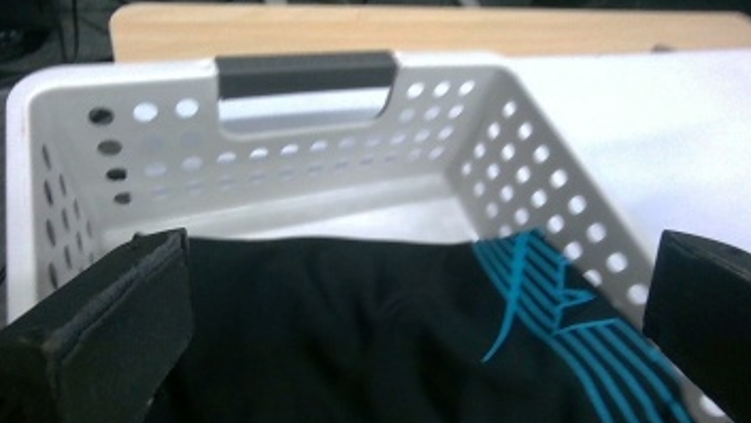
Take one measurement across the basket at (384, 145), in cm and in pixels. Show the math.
Physical size ≈ 20.9 cm
Edge pixels: (7, 186), (596, 188)
Size in pixels = √((596 − 7)² + (188 − 186)²) = 589 px
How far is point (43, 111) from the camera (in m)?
0.151
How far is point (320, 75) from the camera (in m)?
0.192
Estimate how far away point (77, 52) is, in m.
1.120
